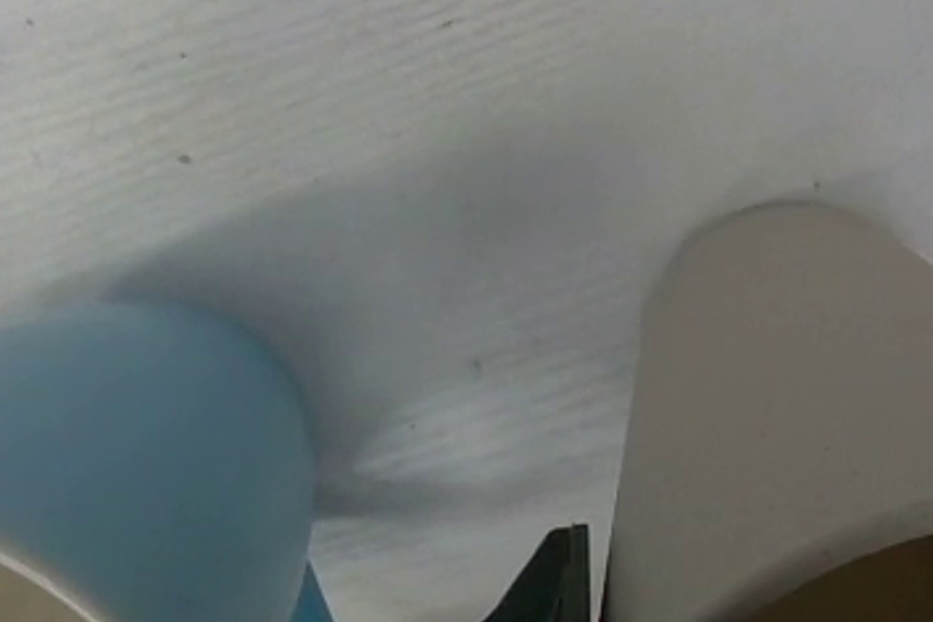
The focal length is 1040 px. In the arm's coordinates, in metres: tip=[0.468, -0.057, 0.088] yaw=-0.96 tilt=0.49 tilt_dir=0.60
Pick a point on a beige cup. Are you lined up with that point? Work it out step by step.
Beige cup: pixel (876, 480)
Where the gripper would land: (609, 496)
Offset right in the image ≈ 0.024 m
Offset up in the image ≈ 0.029 m
Image right, in the arm's axes = (cos(yaw), sin(yaw)) = (cos(-0.96), sin(-0.96)) = (0.574, -0.819)
Image up, in the arm's axes = (-sin(yaw), cos(yaw)) = (0.819, 0.574)
Move = offset right * image right + offset up * image up = 0.024 * (0.574, -0.819) + 0.029 * (0.819, 0.574) = (0.038, -0.003) m
New position = tip + move = (0.468, -0.057) + (0.038, -0.003) = (0.506, -0.060) m
Length of the move = sqrt(0.038^2 + (-0.003)^2) = 0.038 m
Lined up (within 0.02 m)? 0.038 >= 0.02, so no
